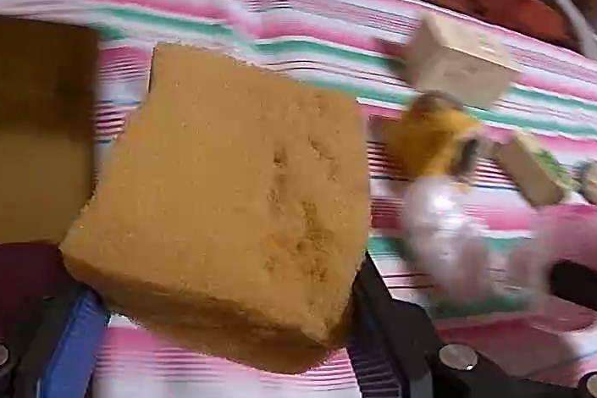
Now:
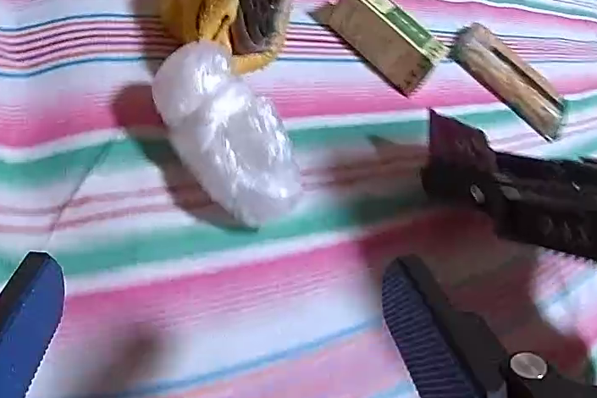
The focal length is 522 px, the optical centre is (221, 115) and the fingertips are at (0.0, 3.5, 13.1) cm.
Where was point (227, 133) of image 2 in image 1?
[452, 240]
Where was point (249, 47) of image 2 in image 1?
[457, 177]
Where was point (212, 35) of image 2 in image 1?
[439, 169]
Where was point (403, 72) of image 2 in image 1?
[543, 198]
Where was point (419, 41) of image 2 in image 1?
[556, 175]
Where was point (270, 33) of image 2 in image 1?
[468, 168]
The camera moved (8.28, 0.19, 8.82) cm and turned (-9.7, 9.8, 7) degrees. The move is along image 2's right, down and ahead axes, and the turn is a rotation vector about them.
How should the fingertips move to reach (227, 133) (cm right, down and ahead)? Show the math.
Same point in image 1: (452, 240)
Lens distortion: too large to triangulate
Depth by eye ≈ 19.8 cm
Right of the camera = (x − centre x) × depth ÷ focal length = (227 − 221) × 19.8 ÷ 522 = 0.2 cm
Down from the camera = (y − centre y) × depth ÷ focal length = (133 − 115) × 19.8 ÷ 522 = 0.7 cm
Offset = (right, down, depth) − fingertips = (0.2, 0.7, 19.8) − (0.0, 3.5, 13.1) = (0.2, -2.8, 6.7) cm
Would closing now pinch that exact spot? no
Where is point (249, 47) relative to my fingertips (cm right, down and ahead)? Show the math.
Same point in image 1: (457, 177)
Lens distortion: too large to triangulate
Depth by eye ≈ 24.1 cm
Right of the camera = (x − centre x) × depth ÷ focal length = (249 − 221) × 24.1 ÷ 522 = 1.3 cm
Down from the camera = (y − centre y) × depth ÷ focal length = (47 − 115) × 24.1 ÷ 522 = -3.1 cm
Offset = (right, down, depth) − fingertips = (1.3, -3.1, 24.1) − (0.0, 3.5, 13.1) = (1.3, -6.6, 11.0) cm
Would closing now pinch that exact spot? no
